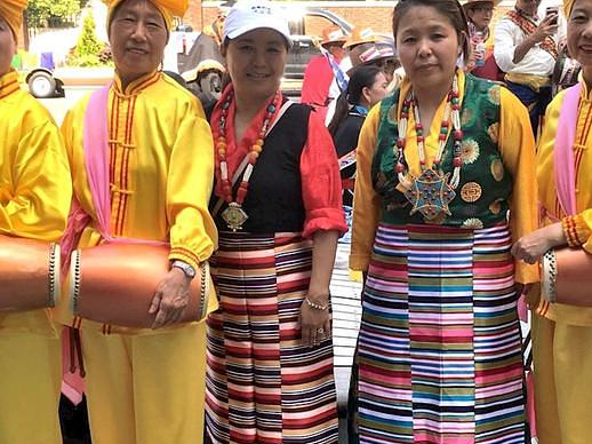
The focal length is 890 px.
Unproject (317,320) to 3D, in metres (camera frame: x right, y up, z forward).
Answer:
(0.07, -0.31, 2.80)

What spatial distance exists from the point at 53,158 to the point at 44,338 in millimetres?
569

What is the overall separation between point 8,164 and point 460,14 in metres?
1.43

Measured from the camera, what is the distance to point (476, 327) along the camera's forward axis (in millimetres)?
2776

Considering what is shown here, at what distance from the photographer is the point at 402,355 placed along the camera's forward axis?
2.83 meters

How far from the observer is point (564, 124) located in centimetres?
264

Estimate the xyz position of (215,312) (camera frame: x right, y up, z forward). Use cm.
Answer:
(-27, -30, 294)

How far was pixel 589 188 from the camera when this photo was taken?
8.45 ft

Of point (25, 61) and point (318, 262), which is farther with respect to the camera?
point (25, 61)

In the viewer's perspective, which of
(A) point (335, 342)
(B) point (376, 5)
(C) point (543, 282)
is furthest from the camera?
(B) point (376, 5)

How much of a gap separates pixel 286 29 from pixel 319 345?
101 centimetres

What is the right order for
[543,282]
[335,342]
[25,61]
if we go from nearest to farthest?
[543,282] → [335,342] → [25,61]

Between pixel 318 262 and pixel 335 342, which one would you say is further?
pixel 335 342

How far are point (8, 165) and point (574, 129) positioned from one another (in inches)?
65.8

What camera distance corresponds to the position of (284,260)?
2.82m

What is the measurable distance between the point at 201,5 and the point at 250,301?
84.1ft

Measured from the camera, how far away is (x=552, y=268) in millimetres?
2474

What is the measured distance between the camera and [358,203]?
295 cm

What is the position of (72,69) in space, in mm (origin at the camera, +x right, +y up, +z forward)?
(-5639, 3835, 22960)

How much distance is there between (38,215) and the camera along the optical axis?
8.60 feet

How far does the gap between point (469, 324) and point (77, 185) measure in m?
1.29

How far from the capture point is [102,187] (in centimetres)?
273

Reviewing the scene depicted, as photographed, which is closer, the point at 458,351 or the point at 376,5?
the point at 458,351
